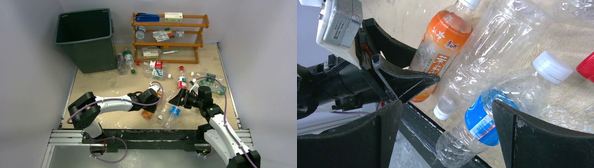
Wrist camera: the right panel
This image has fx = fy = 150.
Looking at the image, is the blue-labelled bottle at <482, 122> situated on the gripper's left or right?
right

